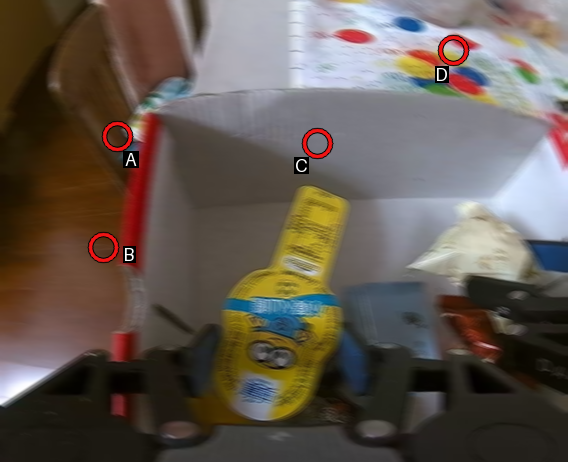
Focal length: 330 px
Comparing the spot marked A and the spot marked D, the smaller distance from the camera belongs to the spot marked D.
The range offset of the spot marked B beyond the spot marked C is 79.9cm.
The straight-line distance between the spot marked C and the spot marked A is 43.6cm.
